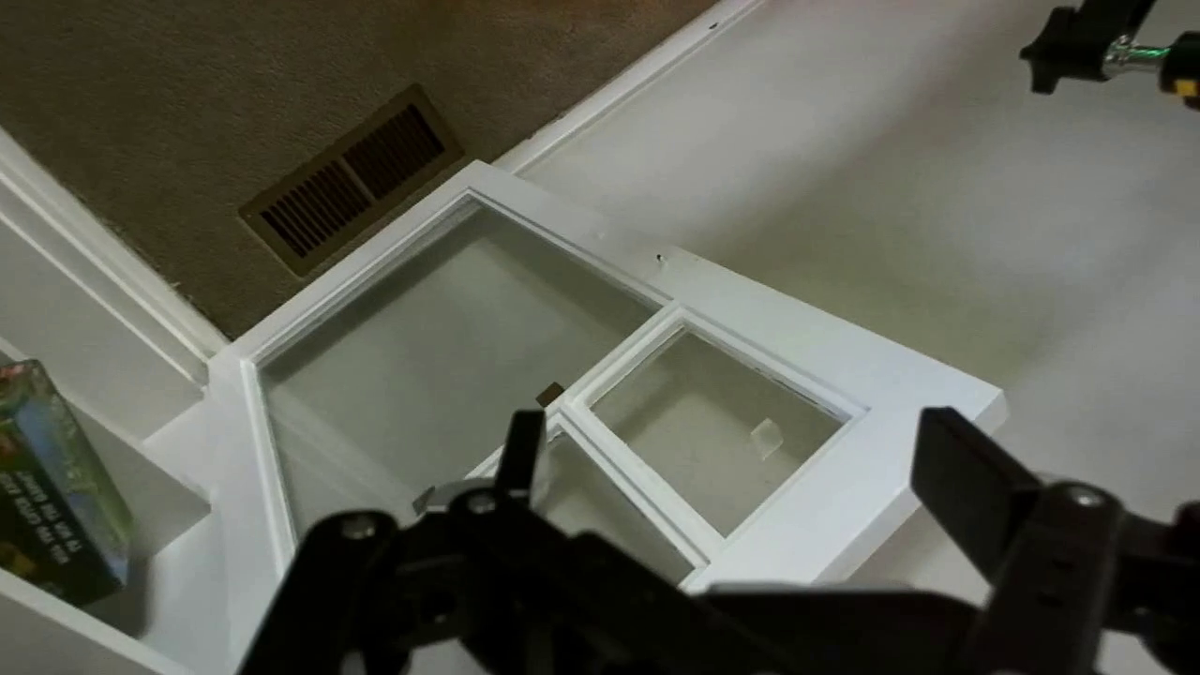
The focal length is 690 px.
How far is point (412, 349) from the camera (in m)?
0.905
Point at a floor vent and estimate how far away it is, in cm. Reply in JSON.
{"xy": [335, 195], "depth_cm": 107.5}
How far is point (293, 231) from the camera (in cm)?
106.6
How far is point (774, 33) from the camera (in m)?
1.162
